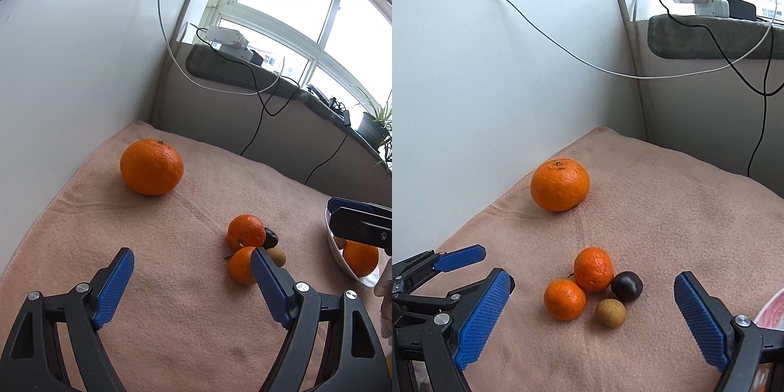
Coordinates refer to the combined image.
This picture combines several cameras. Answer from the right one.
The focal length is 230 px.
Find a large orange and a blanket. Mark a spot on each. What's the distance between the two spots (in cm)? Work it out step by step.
Large orange: pixel (559, 185), depth ≈ 25.8 cm
Blanket: pixel (663, 206), depth ≈ 24.8 cm
Difference in the image plane ≈ 11.9 cm
Depth difference = 25.8 - 24.8 = 1.0 cm
Distance = sqrt(difference in the image plane^2 + depth difference^2) = sqrt(11.9^2 + 1.0^2) = 11.9 cm
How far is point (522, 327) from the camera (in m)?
0.192
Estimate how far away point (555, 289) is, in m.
0.181
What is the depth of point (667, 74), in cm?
36.0
